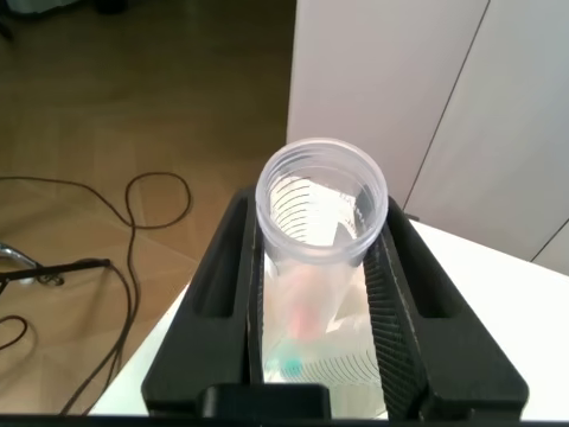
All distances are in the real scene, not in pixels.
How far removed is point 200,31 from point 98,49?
1.969 feet

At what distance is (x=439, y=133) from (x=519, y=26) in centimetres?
30.1

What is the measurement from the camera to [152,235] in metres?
1.27

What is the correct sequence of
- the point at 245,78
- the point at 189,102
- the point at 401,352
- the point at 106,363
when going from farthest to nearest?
the point at 245,78
the point at 189,102
the point at 106,363
the point at 401,352

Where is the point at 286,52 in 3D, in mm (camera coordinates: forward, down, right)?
(2169, -912, 9)

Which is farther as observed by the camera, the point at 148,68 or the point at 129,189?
the point at 148,68

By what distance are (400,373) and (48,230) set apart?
1.44 m

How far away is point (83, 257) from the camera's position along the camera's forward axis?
1193mm

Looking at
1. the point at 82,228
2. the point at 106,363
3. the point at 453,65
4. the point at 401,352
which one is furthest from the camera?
the point at 82,228

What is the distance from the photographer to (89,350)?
1.00 metres

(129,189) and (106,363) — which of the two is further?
(129,189)

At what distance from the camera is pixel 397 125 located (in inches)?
40.28

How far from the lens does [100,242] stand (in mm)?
1236

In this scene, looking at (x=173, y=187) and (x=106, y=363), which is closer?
(x=106, y=363)

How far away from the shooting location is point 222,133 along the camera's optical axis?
5.455 ft

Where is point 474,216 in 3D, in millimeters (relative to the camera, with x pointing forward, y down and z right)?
(1171, 9, 576)

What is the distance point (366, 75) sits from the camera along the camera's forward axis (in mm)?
902

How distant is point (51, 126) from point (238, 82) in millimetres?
892

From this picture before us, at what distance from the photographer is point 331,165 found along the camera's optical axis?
116mm

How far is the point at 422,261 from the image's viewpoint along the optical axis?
3.65 inches

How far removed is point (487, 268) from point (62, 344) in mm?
1088

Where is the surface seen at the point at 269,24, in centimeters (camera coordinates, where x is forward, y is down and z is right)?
(241.1, -119.7, -9.5)

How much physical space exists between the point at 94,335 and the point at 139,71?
1.44m
